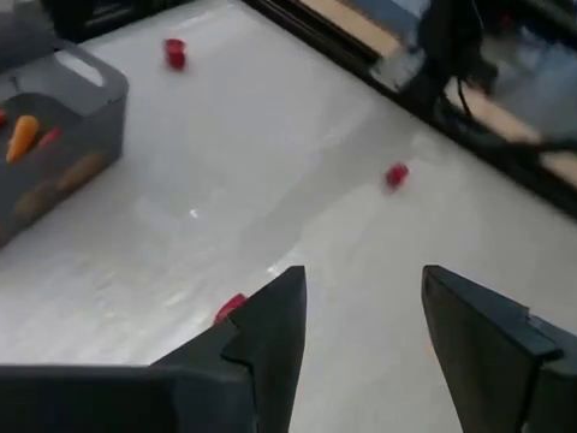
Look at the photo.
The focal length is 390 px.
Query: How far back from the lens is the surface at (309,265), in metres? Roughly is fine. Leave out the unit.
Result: 0.39
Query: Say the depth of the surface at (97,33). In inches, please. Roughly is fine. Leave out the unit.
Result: 20
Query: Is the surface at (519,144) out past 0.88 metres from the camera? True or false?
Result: False
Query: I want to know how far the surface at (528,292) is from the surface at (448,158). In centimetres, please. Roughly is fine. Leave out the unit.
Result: 22
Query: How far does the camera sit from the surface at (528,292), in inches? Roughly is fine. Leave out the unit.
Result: 17
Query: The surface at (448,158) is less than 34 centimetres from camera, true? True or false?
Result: False
